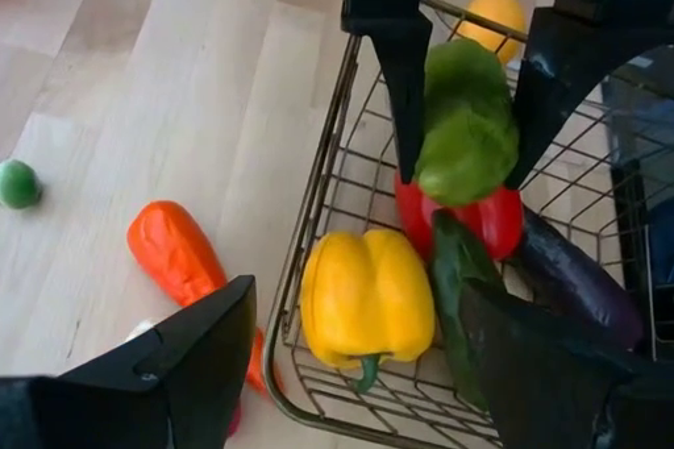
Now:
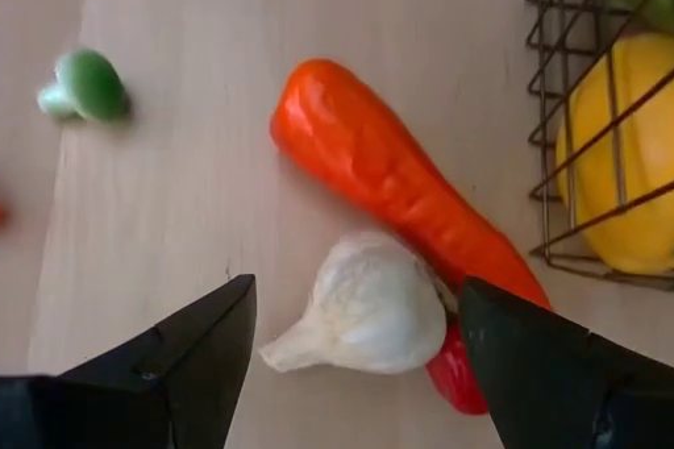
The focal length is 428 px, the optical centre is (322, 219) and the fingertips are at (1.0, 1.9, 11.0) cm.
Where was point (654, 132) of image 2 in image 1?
[330, 293]
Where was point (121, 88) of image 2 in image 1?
[36, 186]
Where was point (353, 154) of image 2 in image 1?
[171, 265]
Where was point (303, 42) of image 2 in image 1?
[175, 174]
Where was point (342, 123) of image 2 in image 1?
[170, 244]
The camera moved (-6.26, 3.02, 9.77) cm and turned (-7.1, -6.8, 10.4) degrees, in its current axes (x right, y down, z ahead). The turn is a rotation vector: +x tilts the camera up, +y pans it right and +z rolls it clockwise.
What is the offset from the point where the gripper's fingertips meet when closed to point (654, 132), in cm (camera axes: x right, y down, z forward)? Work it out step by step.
Same point in image 1: (330, 293)
Lens distortion: small
With the camera's turn undone = (330, 293) rotated by (7.1, 6.8, -10.4) degrees = (389, 233)
Shift in x = 389 - 654 = -265 px
Pixels from centre = 389 - 322 = 67 px
Depth = (focal length * move right - pixels from centre * move ahead) / shift = (428 * (-6.26) - 67 * 9.77) / (-265) = (-2679.28 - 654.59) / (-265) = -3333.87 / (-265) = 12.6 cm
Right of the camera = (x - centre x) * depth / focal length = (654 - 322) * 12.6 / 428 = 9.8 cm
Down from the camera = (y - centre y) * depth / focal length = (132 - 219) * 12.6 / 428 = -2.6 cm
Offset = (right, down, depth) - fingertips = (9.8, -2.6, 12.6) - (1.0, 1.9, 11.0) = (8.8, -4.5, 1.6) cm
If I closed now, would that point be between the fingertips? no
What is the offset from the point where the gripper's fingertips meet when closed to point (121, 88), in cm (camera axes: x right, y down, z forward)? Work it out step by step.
Same point in image 1: (36, 186)
Lens distortion: small
With the camera's turn undone = (36, 186) rotated by (7.1, 6.8, -10.4) degrees = (96, 181)
Shift in y = 181 - 88 = 93 px
Pixels from centre = 181 - 219 = -38 px
Depth = (focal length * move down - pixels from centre * move ahead) / shift = (428 * 3.02 - (-38) * 9.77) / 93 = (1292.56 - (-371.26)) / 93 = 1663.82 / 93 = 17.9 cm
Right of the camera = (x - centre x) * depth / focal length = (121 - 322) * 17.9 / 428 = -8.4 cm
Down from the camera = (y - centre y) * depth / focal length = (88 - 219) * 17.9 / 428 = -5.5 cm
Offset = (right, down, depth) - fingertips = (-8.4, -5.5, 17.9) - (1.0, 1.9, 11.0) = (-9.4, -7.4, 6.9) cm
If I closed now, would that point be between the fingertips? no
